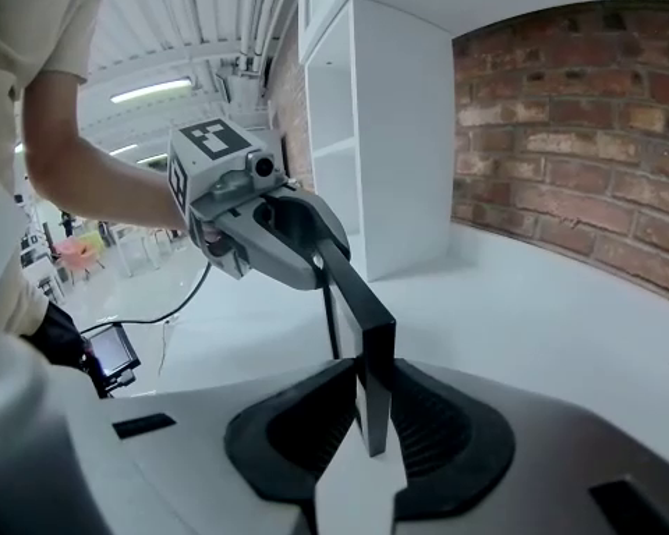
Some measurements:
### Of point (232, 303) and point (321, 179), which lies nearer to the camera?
Point (232, 303)

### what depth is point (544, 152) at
About 23.8cm

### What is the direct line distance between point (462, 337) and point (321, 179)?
About 50.5cm

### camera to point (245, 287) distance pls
About 44.7cm

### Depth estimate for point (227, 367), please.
About 26.6cm

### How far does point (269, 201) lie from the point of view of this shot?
About 20.0cm

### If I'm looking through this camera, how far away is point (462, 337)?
About 23.7cm

